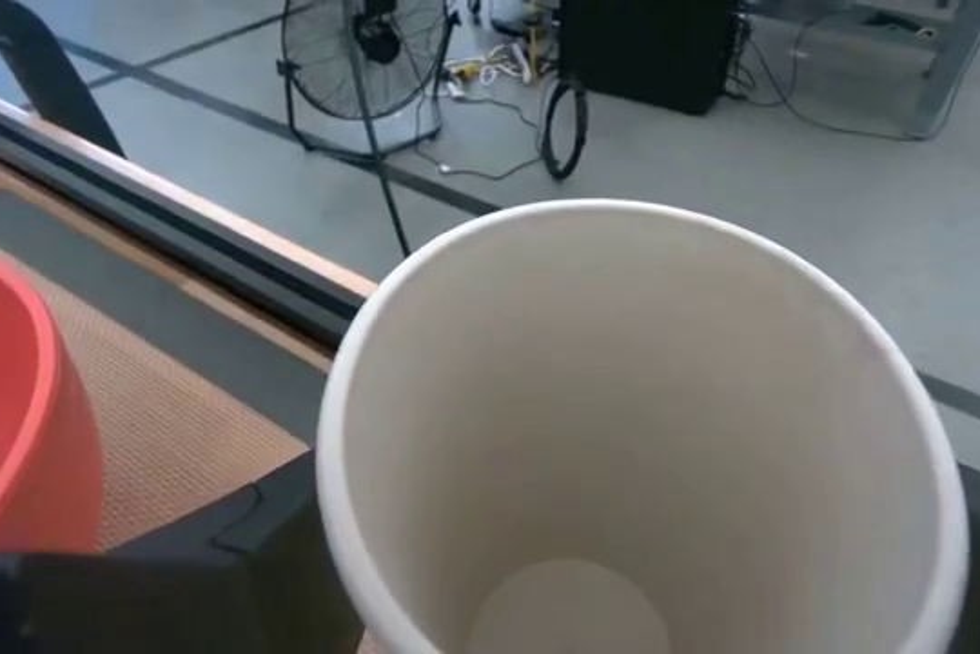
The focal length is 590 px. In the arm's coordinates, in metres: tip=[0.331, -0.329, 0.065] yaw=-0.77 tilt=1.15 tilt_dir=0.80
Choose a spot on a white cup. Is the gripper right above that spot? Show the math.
White cup: at (643, 416)
Spot straight below the gripper: (587, 557)
Offset right in the picture ≈ 0.011 m
Offset up in the picture ≈ 0.013 m
Picture right, in the arm's axes = (cos(yaw), sin(yaw)) = (cos(-0.77), sin(-0.77)) = (0.718, -0.696)
Picture up, in the arm's axes = (-sin(yaw), cos(yaw)) = (0.696, 0.718)
Move = offset right × picture right + offset up × picture up = 0.011 × (0.718, -0.696) + 0.013 × (0.696, 0.718) = (0.017, 0.002) m
Goal = tip + move = (0.331, -0.329) + (0.017, 0.002) = (0.348, -0.327) m
Distance to move = √(0.017² + 0.002²) = 0.017 m
Lined up (within 0.02 m)? 0.017 < 0.02, so yes
